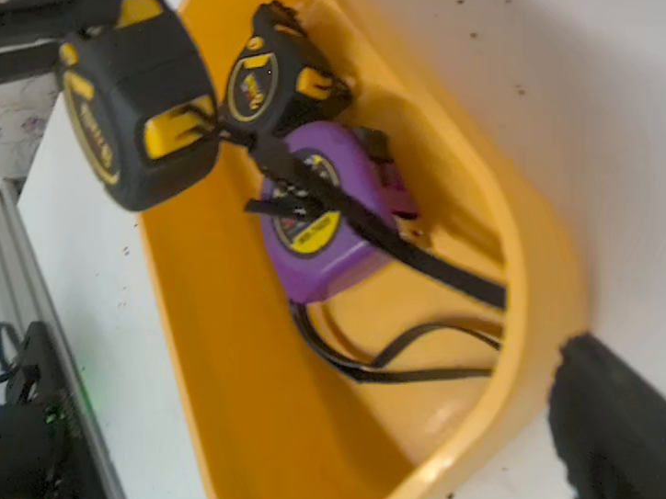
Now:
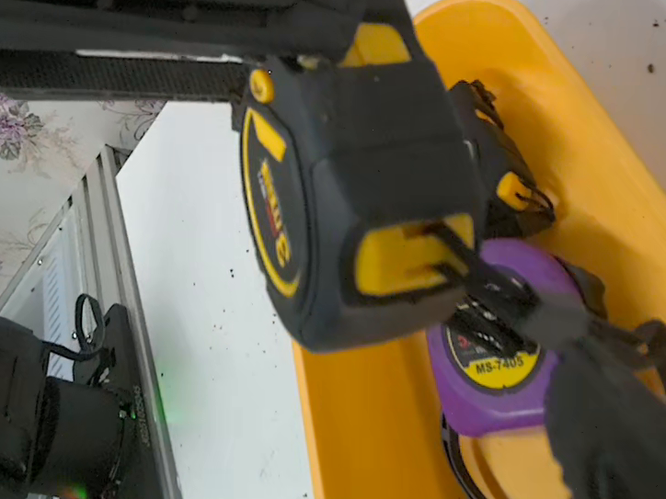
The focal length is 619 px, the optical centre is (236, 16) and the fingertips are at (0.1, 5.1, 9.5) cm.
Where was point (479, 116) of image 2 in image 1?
[280, 29]
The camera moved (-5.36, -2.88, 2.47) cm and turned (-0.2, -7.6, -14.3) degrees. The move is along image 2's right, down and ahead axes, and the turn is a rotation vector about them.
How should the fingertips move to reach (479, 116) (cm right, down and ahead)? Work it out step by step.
In image 1: (280, 29)
Lens distortion: small
Corrected for the turn = (280, 29) rotated by (0.2, 7.6, 14.3) degrees = (358, 48)
Shift in x = 358 − 479 = -121 px
Pixels from centre = 358 − 236 = 122 px
Depth = (focal length × move right − pixels from centre × move ahead) / shift = (619 × (-5.36) − 122 × 2.47) / (-121) = (-3317.84 − 301.34) / (-121) = -3619.18 / (-121) = 29.9 cm
Right of the camera ≈ 11.7 cm
Down from the camera ≈ 4.5 cm
Offset = (right, down, depth) − fingertips = (11.7, 4.5, 29.9) − (0.1, 5.1, 9.5) = (11.6, -0.6, 20.4) cm
Is that point where the fingertips would close? no
